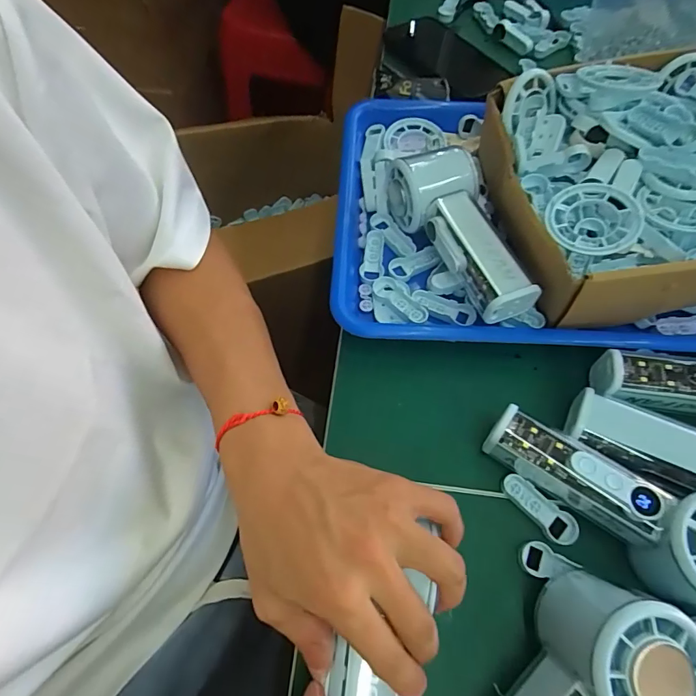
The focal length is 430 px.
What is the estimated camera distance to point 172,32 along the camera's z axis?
3.517ft

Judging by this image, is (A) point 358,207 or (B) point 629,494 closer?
(B) point 629,494

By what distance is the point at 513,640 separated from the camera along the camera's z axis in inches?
9.90

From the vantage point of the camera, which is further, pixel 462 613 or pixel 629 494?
pixel 462 613

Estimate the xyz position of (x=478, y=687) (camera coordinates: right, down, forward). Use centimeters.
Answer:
(7.3, 19.1, 24.3)

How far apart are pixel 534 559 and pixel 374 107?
15.55 inches

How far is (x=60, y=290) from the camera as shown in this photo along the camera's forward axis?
200 mm

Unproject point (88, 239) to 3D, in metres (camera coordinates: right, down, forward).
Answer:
(-0.124, -0.052, 0.207)

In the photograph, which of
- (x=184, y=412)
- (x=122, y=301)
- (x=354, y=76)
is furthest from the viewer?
(x=354, y=76)

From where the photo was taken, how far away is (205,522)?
0.312 meters

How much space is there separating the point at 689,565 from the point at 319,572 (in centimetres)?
18.7

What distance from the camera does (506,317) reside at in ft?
1.021

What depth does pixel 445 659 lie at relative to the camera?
0.842 ft

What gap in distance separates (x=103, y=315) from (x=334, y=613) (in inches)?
7.22

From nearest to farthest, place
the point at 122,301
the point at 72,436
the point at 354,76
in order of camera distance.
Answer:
the point at 72,436 < the point at 122,301 < the point at 354,76

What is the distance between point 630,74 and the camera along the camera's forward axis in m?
0.321

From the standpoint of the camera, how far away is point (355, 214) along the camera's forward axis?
37.2 cm

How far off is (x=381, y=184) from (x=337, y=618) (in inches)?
12.75

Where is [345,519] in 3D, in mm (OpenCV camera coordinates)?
(-1, 79, 201)

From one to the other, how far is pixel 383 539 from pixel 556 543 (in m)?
0.133

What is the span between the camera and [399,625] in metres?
0.196

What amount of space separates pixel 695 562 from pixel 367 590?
0.167 metres

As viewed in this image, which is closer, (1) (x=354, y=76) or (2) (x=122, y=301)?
(2) (x=122, y=301)
